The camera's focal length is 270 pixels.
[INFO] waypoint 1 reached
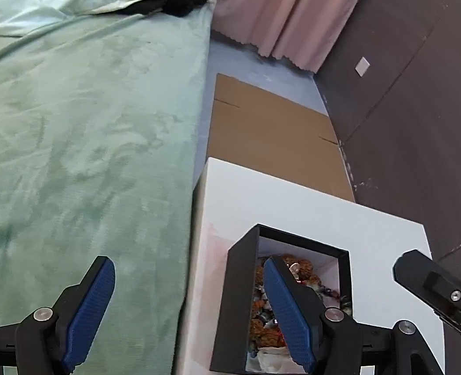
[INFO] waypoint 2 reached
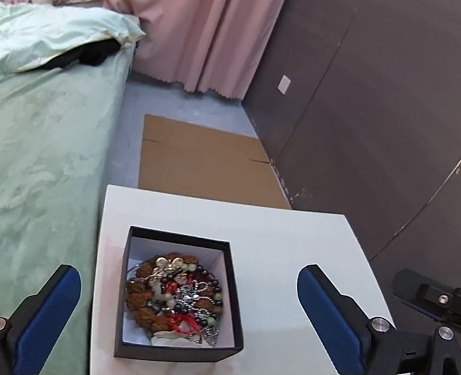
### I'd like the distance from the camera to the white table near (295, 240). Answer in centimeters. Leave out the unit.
41.2

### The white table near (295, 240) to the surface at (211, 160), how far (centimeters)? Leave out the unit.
89.2

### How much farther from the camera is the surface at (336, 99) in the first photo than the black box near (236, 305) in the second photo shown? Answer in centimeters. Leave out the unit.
118.1

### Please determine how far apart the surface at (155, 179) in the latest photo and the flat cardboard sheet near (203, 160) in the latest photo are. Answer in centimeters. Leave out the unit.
28.0

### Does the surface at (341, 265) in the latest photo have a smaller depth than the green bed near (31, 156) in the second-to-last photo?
no

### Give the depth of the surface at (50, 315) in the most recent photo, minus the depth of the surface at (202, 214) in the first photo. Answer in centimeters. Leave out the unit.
-20.0

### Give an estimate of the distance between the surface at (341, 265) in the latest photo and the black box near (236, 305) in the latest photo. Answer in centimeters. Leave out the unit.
25.4

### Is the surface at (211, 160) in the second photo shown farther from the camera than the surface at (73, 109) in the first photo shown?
yes

